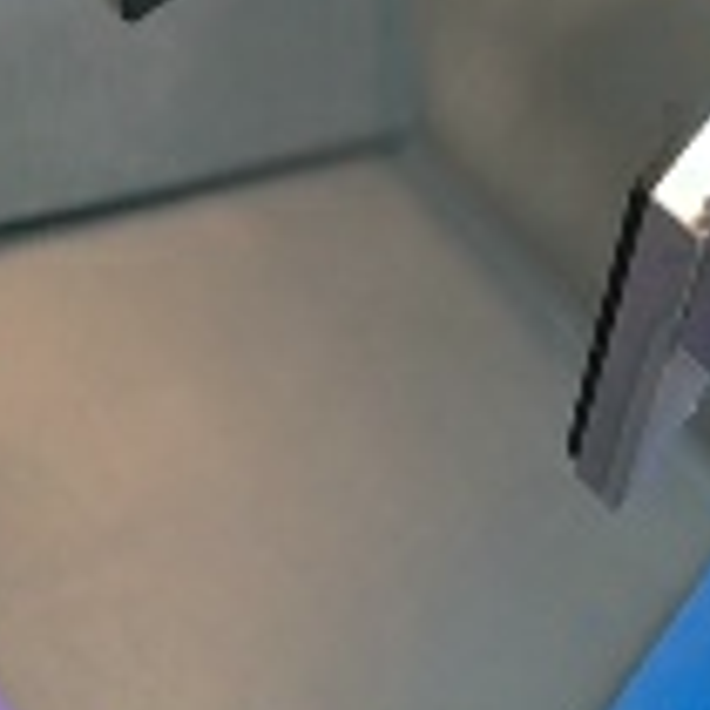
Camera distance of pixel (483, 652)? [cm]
39.8 cm
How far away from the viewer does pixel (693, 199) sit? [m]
0.108 m
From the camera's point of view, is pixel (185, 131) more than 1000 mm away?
no
